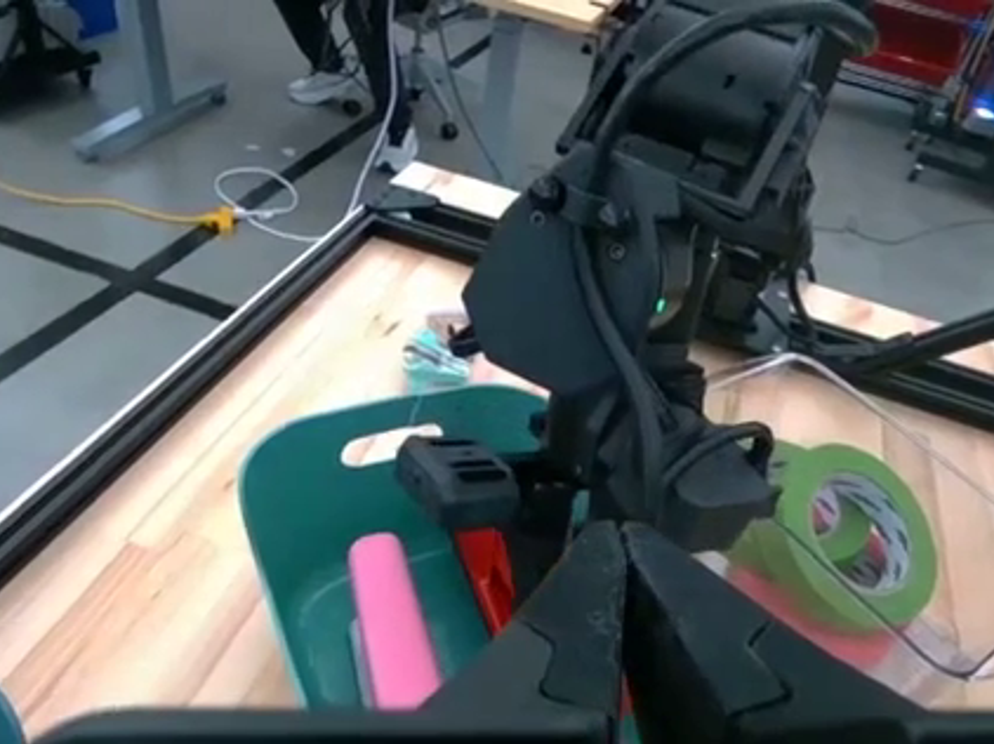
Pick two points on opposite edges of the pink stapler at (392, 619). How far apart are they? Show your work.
Actual size ≈ 3.1 cm
Opposite edges: (357, 631), (419, 612)
Size in the image = sqrt((419 - 357)^2 + (631 - 612)^2) = 65 px
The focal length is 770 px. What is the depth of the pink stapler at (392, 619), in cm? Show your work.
Depth = focal length * actual size / size in the image = 770 * 3.1 / 65 = 36.7 cm
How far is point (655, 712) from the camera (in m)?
0.09
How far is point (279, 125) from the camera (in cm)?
287.9
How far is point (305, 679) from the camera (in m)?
0.41
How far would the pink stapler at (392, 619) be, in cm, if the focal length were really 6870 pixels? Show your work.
Depth = focal length * actual size / size in the image = 6870 * 3.1 / 65 = 327.6 cm
